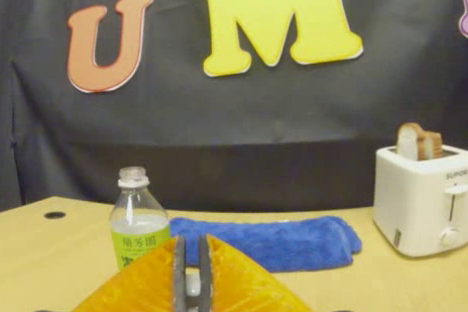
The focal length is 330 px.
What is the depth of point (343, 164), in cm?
61.9
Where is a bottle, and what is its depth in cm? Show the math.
Position in the image: (137, 223)
Edges: (110, 221), (164, 209)
Size in pixels = sqrt((164 - 110)^2 + (221 - 209)^2) = 55 px
Real size: about 5.6 cm
Depth = focal length * real size / size in pixels = 330 * 5.6 / 55 = 33.6 cm
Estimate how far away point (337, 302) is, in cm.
31.1
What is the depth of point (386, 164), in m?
0.48
